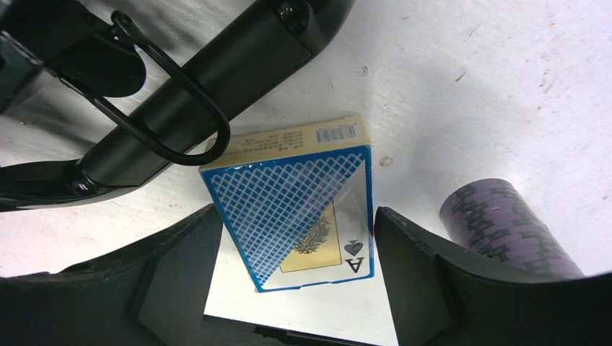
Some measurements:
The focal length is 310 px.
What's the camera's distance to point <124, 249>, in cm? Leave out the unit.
8.9

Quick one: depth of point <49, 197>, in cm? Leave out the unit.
11.0

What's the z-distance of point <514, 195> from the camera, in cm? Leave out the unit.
14.9

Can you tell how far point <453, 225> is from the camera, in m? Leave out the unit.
0.157

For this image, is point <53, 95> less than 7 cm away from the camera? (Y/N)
N.

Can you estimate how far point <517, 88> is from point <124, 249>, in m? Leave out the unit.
0.152

